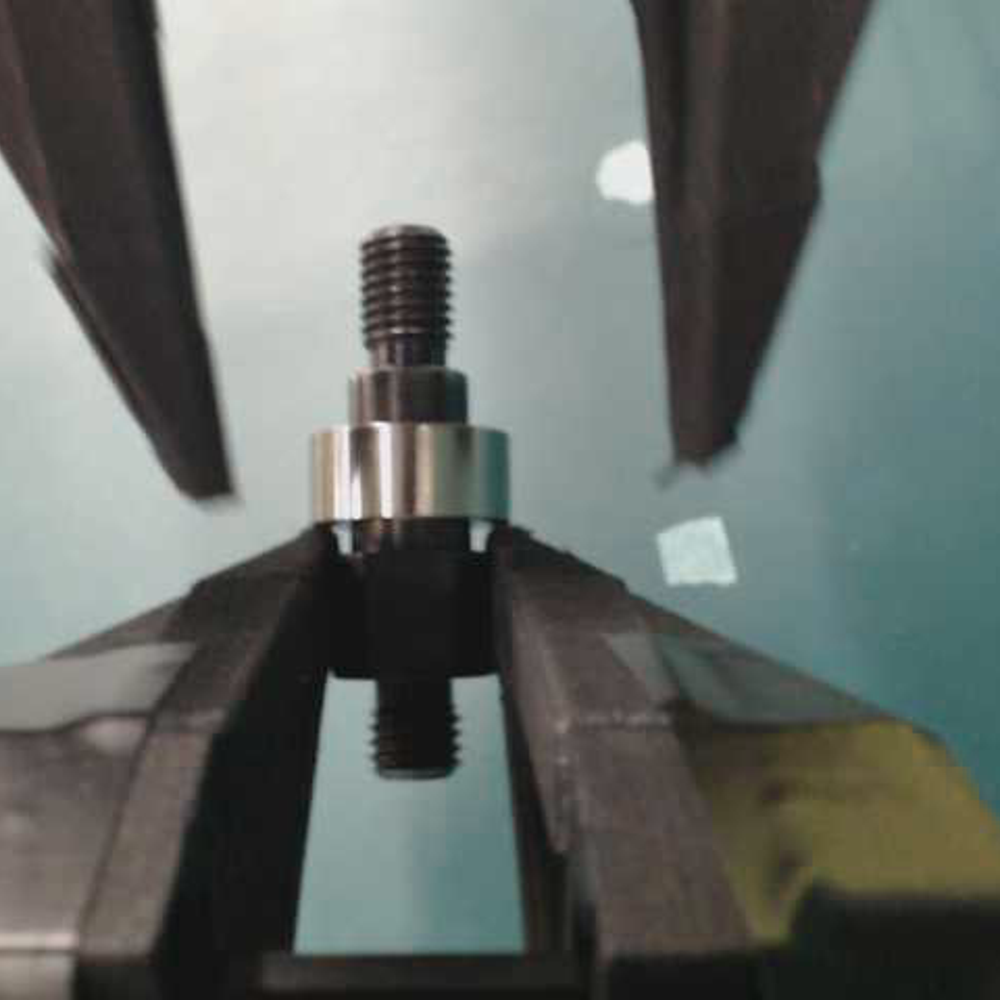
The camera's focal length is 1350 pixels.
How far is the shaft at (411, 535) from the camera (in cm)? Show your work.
Actual size ≈ 6.5 cm
Edges: (401, 225), (419, 777)
Apparent size = √((419 − 401)² + (777 − 225)²) = 552 px
Depth = focal length × actual size ÷ apparent size = 1350 × 6.5 ÷ 552 = 15.9 cm
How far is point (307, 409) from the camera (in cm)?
24.8
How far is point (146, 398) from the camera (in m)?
0.113
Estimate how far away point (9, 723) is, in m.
0.081
